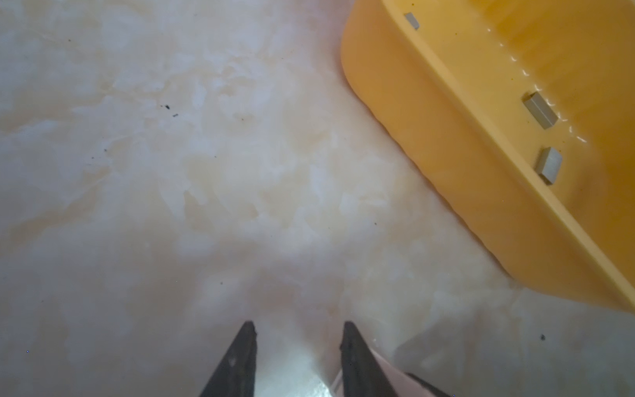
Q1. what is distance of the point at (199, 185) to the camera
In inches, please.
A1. Maybe 5.4 in.

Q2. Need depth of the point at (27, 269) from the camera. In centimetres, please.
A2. It's about 10.8 cm away.

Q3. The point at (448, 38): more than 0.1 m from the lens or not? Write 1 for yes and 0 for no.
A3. 1

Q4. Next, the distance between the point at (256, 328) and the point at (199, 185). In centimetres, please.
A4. Somewhere around 7.6 cm.

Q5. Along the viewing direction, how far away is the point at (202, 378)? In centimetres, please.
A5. That's 12.3 cm.

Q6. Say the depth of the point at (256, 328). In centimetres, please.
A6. Around 13.5 cm.

